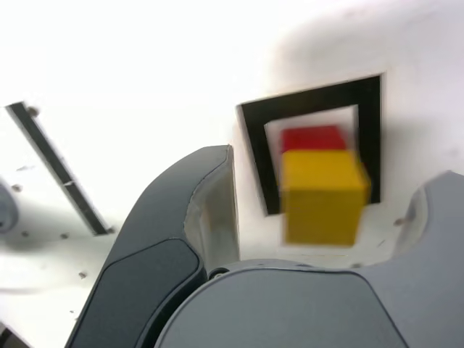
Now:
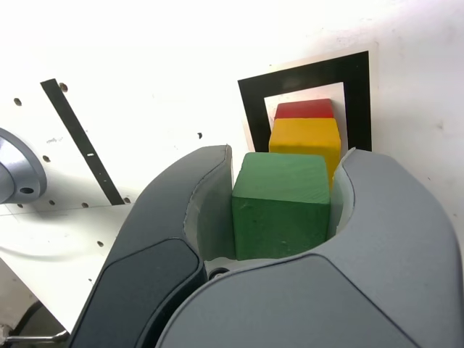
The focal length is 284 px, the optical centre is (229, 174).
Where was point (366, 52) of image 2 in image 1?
[378, 77]
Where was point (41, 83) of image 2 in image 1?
[6, 107]
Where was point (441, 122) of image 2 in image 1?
[456, 148]
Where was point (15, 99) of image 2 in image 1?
out of view
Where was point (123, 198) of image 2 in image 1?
[107, 229]
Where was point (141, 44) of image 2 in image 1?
[124, 65]
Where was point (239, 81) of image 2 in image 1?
[238, 106]
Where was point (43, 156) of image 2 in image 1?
[13, 186]
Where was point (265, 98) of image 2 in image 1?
[266, 125]
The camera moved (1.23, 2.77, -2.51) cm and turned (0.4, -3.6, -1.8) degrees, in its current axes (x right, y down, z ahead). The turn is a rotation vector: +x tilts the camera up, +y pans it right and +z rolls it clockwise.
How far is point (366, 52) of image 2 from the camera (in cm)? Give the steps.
Match in image 1: (378, 77)
Lens distortion: small
Without the rotation = (378, 77) rotated by (-0.4, 3.6, 1.8) degrees = (404, 81)
Disparity in x = 404 − 366 = 38 px
Pixels from centre = 404 − 229 = 175 px
Depth = (focal length × move right − pixels from centre × move ahead) ÷ disparity = (284 × 1.23 − 175 × (-2.51)) ÷ 38 = (349.32 − (-439.25)) ÷ 38 = 788.57 ÷ 38 = 20.8 cm
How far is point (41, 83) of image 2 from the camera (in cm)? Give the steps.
Match in image 1: (6, 107)
Lens distortion: small
Without the rotation = (6, 107) rotated by (-0.4, 3.6, 1.8) degrees = (36, 106)
Disparity in y = 106 − 83 = 23 px
Pixels from centre = 106 − 174 = -68 px
Depth = (focal length × move down − pixels from centre × move ahead) ÷ disparity = (284 × 2.77 − (-68) × (-2.51)) ÷ 23 = (786.68 − 170.68) ÷ 23 = 616 ÷ 23 = 26.8 cm
